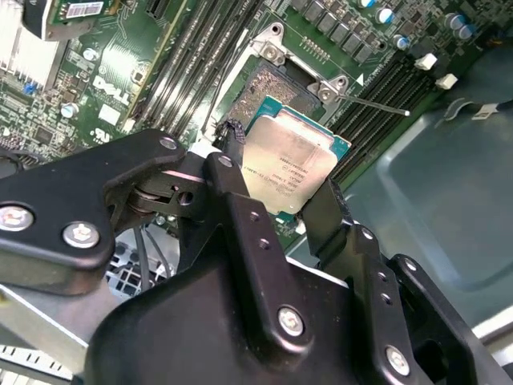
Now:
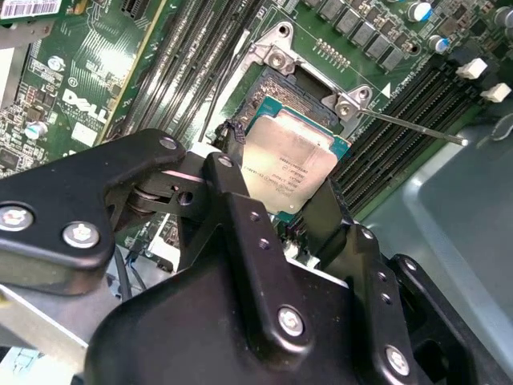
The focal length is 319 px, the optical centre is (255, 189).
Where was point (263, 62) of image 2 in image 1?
[259, 54]
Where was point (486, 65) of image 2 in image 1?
[436, 59]
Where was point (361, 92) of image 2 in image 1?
[340, 81]
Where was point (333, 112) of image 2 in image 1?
[316, 97]
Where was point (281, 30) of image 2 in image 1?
[274, 29]
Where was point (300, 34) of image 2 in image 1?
[289, 33]
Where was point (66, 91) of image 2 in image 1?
[97, 77]
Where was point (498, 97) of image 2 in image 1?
[447, 85]
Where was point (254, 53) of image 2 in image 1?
[252, 47]
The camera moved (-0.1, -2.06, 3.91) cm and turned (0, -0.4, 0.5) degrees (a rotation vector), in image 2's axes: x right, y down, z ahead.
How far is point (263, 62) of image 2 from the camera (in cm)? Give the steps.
Same point in image 1: (259, 54)
Lens distortion: small
With the camera's turn undone = (259, 54) rotated by (0, 0.4, -0.5) degrees = (260, 54)
Disparity in y = 54 - 62 = -8 px, too small to triangulate
Depth by eye ~ 17.0 cm
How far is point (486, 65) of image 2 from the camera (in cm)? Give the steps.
Same point in image 1: (436, 59)
Lens distortion: small
With the camera's turn undone = (436, 59) rotated by (0, 0.4, -0.5) degrees = (438, 57)
Disparity in x = 438 - 486 = -48 px
Pixels from centre = 438 - 255 = 183 px
Depth = (focal length * move right - pixels from centre * move ahead) / disparity = (319 * (-0.1) - 183 * 3.91) / (-48) = (-31.9 - 715.53) / (-48) = -747.43 / (-48) = 15.6 cm
